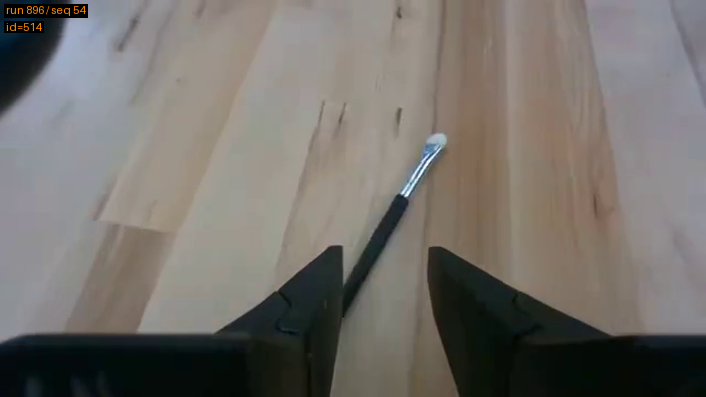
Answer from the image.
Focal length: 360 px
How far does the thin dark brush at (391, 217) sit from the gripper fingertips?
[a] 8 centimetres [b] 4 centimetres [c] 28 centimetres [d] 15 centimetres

b

